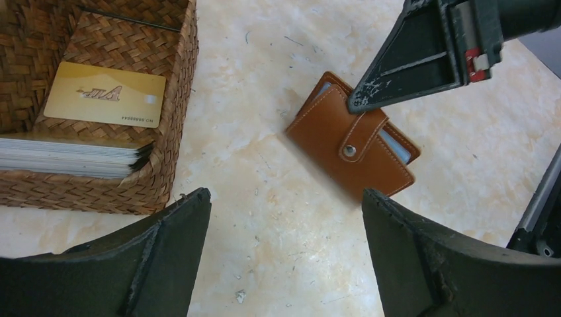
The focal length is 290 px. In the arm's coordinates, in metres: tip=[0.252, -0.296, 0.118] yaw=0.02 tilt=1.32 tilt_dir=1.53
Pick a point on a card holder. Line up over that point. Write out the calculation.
Card holder: at (355, 144)
Spot straight below the gripper: (254, 232)
Offset right in the image ≈ 0.072 m
Offset up in the image ≈ 0.064 m
Image right, in the arm's axes = (cos(yaw), sin(yaw)) = (cos(0.02), sin(0.02)) = (1.000, 0.020)
Image up, in the arm's axes = (-sin(yaw), cos(yaw)) = (-0.020, 1.000)
Move = offset right · image right + offset up · image up = 0.072 · (1.000, 0.020) + 0.064 · (-0.020, 1.000) = (0.071, 0.065) m
Target = tip + move = (0.252, -0.296) + (0.071, 0.065) = (0.323, -0.231) m
Length of the move = √(0.071² + 0.065²) = 0.096 m
Lined up before the move (within 0.02 m)? 0.096 ≥ 0.02, so no
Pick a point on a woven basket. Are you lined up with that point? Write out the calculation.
Woven basket: at (53, 32)
Spot straight below the gripper: (254, 232)
Offset right in the image ≈ -0.176 m
Offset up in the image ≈ 0.142 m
Image right, in the arm's axes = (cos(yaw), sin(yaw)) = (cos(0.02), sin(0.02)) = (1.000, 0.020)
Image up, in the arm's axes = (-sin(yaw), cos(yaw)) = (-0.020, 1.000)
Move = offset right · image right + offset up · image up = -0.176 · (1.000, 0.020) + 0.142 · (-0.020, 1.000) = (-0.179, 0.138) m
Target = tip + move = (0.252, -0.296) + (-0.179, 0.138) = (0.073, -0.158) m
Length of the move = √((-0.179)² + 0.138²) = 0.226 m
Lined up (within 0.02 m)? 0.226 ≥ 0.02, so no
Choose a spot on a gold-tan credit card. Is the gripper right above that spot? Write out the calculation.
Gold-tan credit card: at (102, 95)
Spot straight below the gripper: (254, 232)
Offset right in the image ≈ -0.139 m
Offset up in the image ≈ 0.106 m
Image right, in the arm's axes = (cos(yaw), sin(yaw)) = (cos(0.02), sin(0.02)) = (1.000, 0.020)
Image up, in the arm's axes = (-sin(yaw), cos(yaw)) = (-0.020, 1.000)
Move = offset right · image right + offset up · image up = -0.139 · (1.000, 0.020) + 0.106 · (-0.020, 1.000) = (-0.141, 0.103) m
Target = tip + move = (0.252, -0.296) + (-0.141, 0.103) = (0.111, -0.193) m
Length of the move = √((-0.141)² + 0.103²) = 0.175 m
Lined up (within 0.02 m)? 0.175 ≥ 0.02, so no
